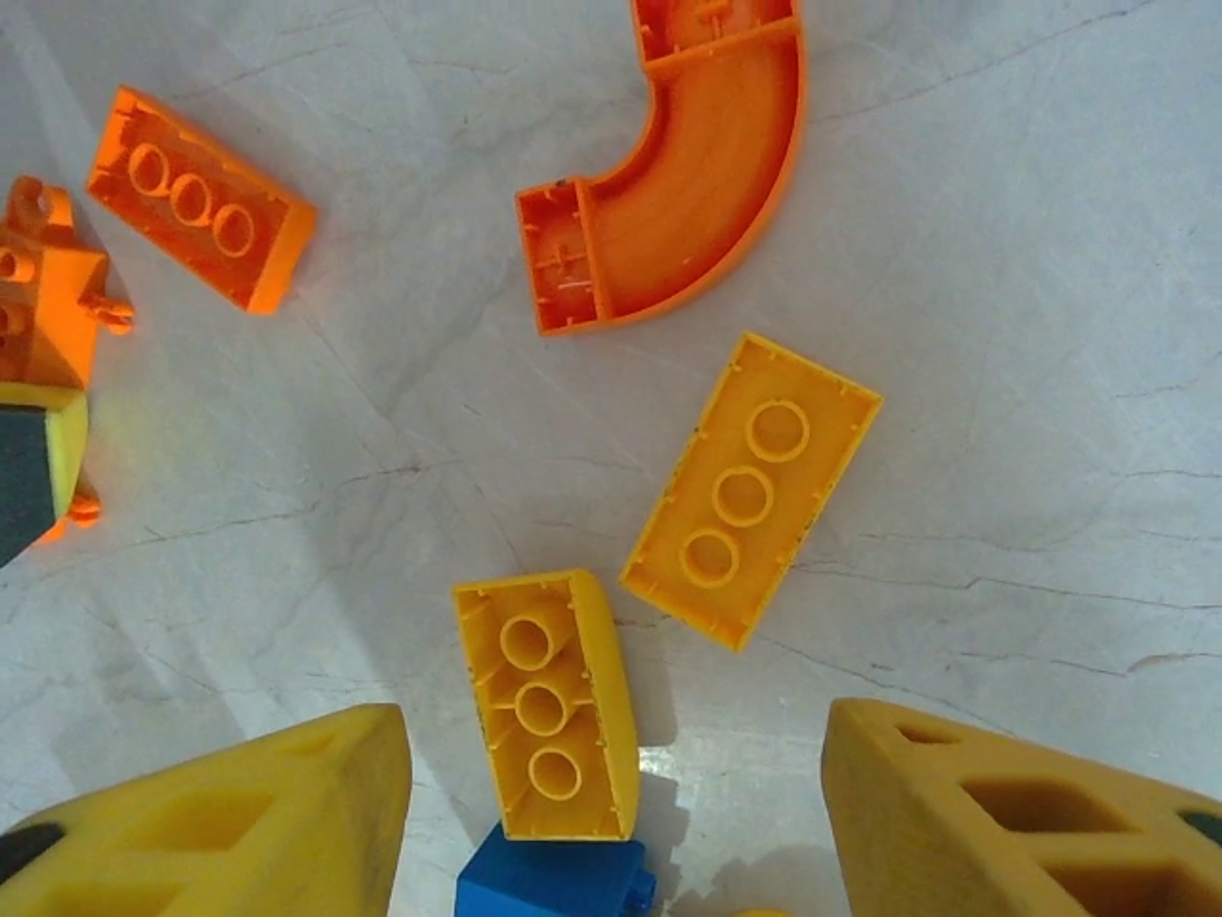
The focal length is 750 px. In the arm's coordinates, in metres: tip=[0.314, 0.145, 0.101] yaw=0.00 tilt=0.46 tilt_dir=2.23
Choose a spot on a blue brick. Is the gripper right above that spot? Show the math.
Blue brick: at (552, 883)
Spot straight below the gripper: (714, 583)
Gap right in the picture ~ -0.036 m
Gap up in the picture ~ -0.074 m
Picture right, in the arm's axes = (cos(yaw), sin(yaw)) = (cos(0.00), sin(0.00)) = (1.000, 0.000)
Picture up, in the arm's axes = (-sin(yaw), cos(yaw)) = (0.000, 1.000)
Move = gap right * picture right + gap up * picture up = -0.036 * (1.000, 0.000) + (-0.074) * (0.000, 1.000) = (-0.036, -0.074) m
Goal = tip + move = (0.314, 0.145) + (-0.036, -0.074) = (0.278, 0.071) m
Distance to move = sqrt((-0.036)**2 + (-0.074)**2) = 0.082 m
Lined up (within 0.02 m)? 0.082 >= 0.02, so no
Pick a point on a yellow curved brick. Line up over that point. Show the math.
Yellow curved brick: at (545, 707)
Spot straight below the gripper: (714, 583)
Gap right in the picture ~ -0.039 m
Gap up in the picture ~ -0.032 m
Picture right, in the arm's axes = (cos(yaw), sin(yaw)) = (cos(0.00), sin(0.00)) = (1.000, 0.000)
Picture up, in the arm's axes = (-sin(yaw), cos(yaw)) = (0.000, 1.000)
Move = gap right * picture right + gap up * picture up = -0.039 * (1.000, 0.000) + (-0.032) * (0.000, 1.000) = (-0.039, -0.032) m
Goal = tip + move = (0.314, 0.145) + (-0.039, -0.032) = (0.275, 0.113) m
Distance to move = sqrt((-0.039)**2 + (-0.032)**2) = 0.050 m
Lined up to begin with (within 0.02 m)? 0.050 >= 0.02, so no
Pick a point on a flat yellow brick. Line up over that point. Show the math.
Flat yellow brick: at (749, 488)
Spot straight below the gripper: (714, 583)
Gap right in the picture ~ 0.008 m
Gap up in the picture ~ 0.021 m
Picture right, in the arm's axes = (cos(yaw), sin(yaw)) = (cos(0.00), sin(0.00)) = (1.000, 0.000)
Picture up, in the arm's axes = (-sin(yaw), cos(yaw)) = (0.000, 1.000)
Move = gap right * picture right + gap up * picture up = 0.008 * (1.000, 0.000) + 0.021 * (0.000, 1.000) = (0.008, 0.021) m
Goal = tip + move = (0.314, 0.145) + (0.008, 0.021) = (0.322, 0.166) m
Distance to move = sqrt(0.008**2 + 0.021**2) = 0.022 m
Lined up to begin with (within 0.02 m)? 0.022 >= 0.02, so no
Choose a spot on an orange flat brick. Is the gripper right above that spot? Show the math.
Orange flat brick: at (201, 191)
Spot straight below the gripper: (714, 583)
Gap right in the picture ~ -0.136 m
Gap up in the picture ~ 0.097 m
Picture right, in the arm's axes = (cos(yaw), sin(yaw)) = (cos(0.00), sin(0.00)) = (1.000, 0.000)
Picture up, in the arm's axes = (-sin(yaw), cos(yaw)) = (0.000, 1.000)
Move = gap right * picture right + gap up * picture up = -0.136 * (1.000, 0.000) + 0.097 * (0.000, 1.000) = (-0.136, 0.097) m
Goal = tip + move = (0.314, 0.145) + (-0.136, 0.097) = (0.178, 0.242) m
Distance to move = sqrt((-0.136)**2 + 0.097**2) = 0.167 m
Lined up (within 0.02 m)? 0.167 >= 0.02, so no
